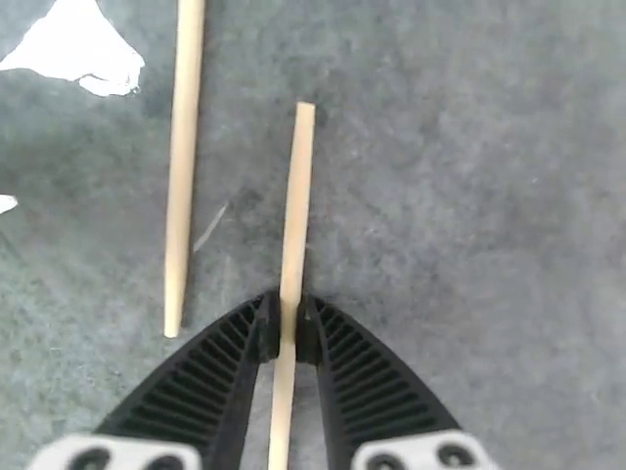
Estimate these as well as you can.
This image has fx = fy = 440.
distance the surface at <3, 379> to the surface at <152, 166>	7.9 cm.
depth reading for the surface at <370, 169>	11.3 cm.
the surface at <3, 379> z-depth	12.8 cm.
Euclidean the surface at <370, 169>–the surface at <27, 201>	8.8 cm.
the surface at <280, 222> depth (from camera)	11.6 cm.
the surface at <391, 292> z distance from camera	12.2 cm.
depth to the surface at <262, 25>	10.3 cm.
